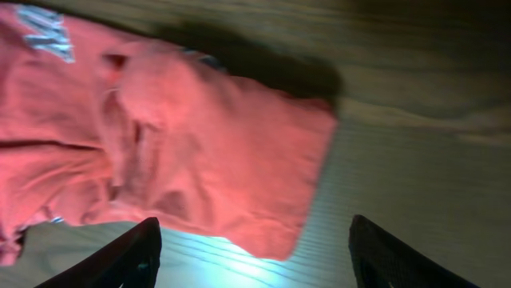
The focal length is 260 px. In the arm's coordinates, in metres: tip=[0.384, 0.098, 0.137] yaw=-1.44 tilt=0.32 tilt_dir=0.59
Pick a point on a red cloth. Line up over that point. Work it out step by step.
Red cloth: pixel (144, 136)
Spot straight below the gripper: (272, 173)
Error right in the image ≈ -0.108 m
Error up in the image ≈ 0.022 m
Image right, in the arm's axes = (cos(yaw), sin(yaw)) = (cos(-1.44), sin(-1.44)) = (0.130, -0.991)
Image up, in the arm's axes = (-sin(yaw), cos(yaw)) = (0.991, 0.130)
Move = error right × image right + error up × image up = -0.108 × (0.130, -0.991) + 0.022 × (0.991, 0.130) = (0.008, 0.110) m
Goal = tip + move = (0.384, 0.098) + (0.008, 0.110) = (0.392, 0.208) m
Distance to move = √(0.008² + 0.110²) = 0.110 m
Already lined up (within 0.02 m)? 0.110 ≥ 0.02, so no
